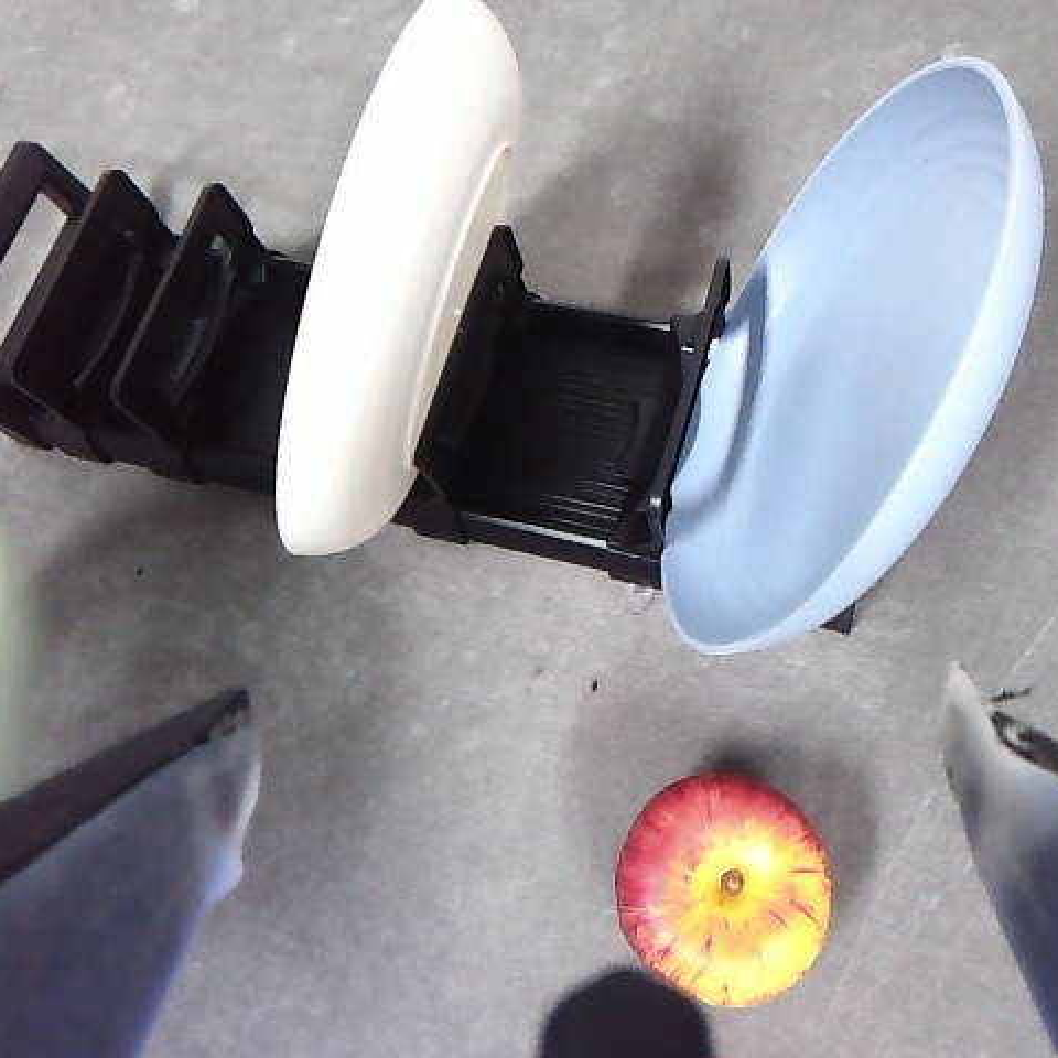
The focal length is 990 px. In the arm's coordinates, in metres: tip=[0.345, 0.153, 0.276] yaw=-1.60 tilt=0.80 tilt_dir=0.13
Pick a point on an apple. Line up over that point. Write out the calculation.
Apple: pixel (724, 884)
Going straight down, the gripper lands at: (698, 862)
Gap right in the image ~ 0.008 m
Gap up in the image ~ -0.007 m
Image right, in the arm's axes = (cos(yaw), sin(yaw)) = (cos(-1.60), sin(-1.60)) = (-0.029, -1.000)
Image up, in the arm's axes = (-sin(yaw), cos(yaw)) = (1.000, -0.029)
Move = gap right * image right + gap up * image up = 0.008 * (-0.029, -1.000) + (-0.007) * (1.000, -0.029) = (-0.007, -0.008) m
New position = tip + move = (0.345, 0.153) + (-0.007, -0.008) = (0.338, 0.145) m
Length of the move = sqrt((-0.007)**2 + (-0.008)**2) = 0.011 m
Lined up already (within 0.02 m)? 0.011 < 0.02, so yes
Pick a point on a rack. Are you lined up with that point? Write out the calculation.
Rack: pixel (549, 433)
Going straight down, the gripper lands at: (698, 862)
Gap right in the image ~ -0.063 m
Gap up in the image ~ 0.182 m
Image right, in the arm's axes = (cos(yaw), sin(yaw)) = (cos(-1.60), sin(-1.60)) = (-0.029, -1.000)
Image up, in the arm's axes = (-sin(yaw), cos(yaw)) = (1.000, -0.029)
Move = gap right * image right + gap up * image up = -0.063 * (-0.029, -1.000) + 0.182 * (1.000, -0.029) = (0.184, 0.058) m
New position = tip + move = (0.345, 0.153) + (0.184, 0.058) = (0.529, 0.211) m
Length of the move = sqrt(0.184**2 + 0.058**2) = 0.193 m
Lined up (within 0.02 m)? 0.193 >= 0.02, so no
